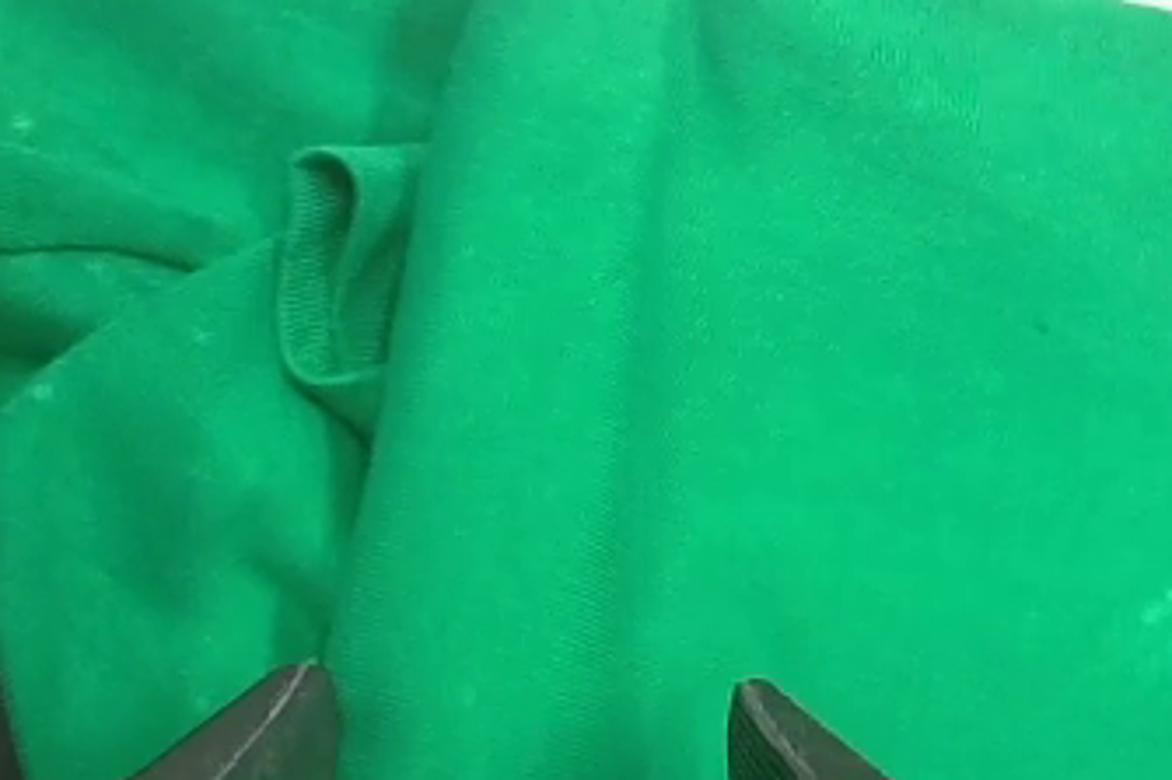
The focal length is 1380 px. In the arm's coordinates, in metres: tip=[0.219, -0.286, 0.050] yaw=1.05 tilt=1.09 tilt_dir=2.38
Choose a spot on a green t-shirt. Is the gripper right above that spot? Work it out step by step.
Green t-shirt: pixel (946, 316)
Spot straight below the gripper: (510, 704)
Gap right in the picture ≈ 0.064 m
Gap up in the picture ≈ 0.054 m
Picture right, in the arm's axes = (cos(yaw), sin(yaw)) = (cos(1.05), sin(1.05)) = (0.498, 0.867)
Picture up, in the arm's axes = (-sin(yaw), cos(yaw)) = (-0.867, 0.498)
Move = gap right × picture right + gap up × picture up = 0.064 × (0.498, 0.867) + 0.054 × (-0.867, 0.498) = (-0.015, 0.082) m
New position = tip + move = (0.219, -0.286) + (-0.015, 0.082) = (0.204, -0.204) m
Distance to move = √((-0.015)² + 0.082²) = 0.083 m
Lined up (within 0.02 m)? 0.083 ≥ 0.02, so no
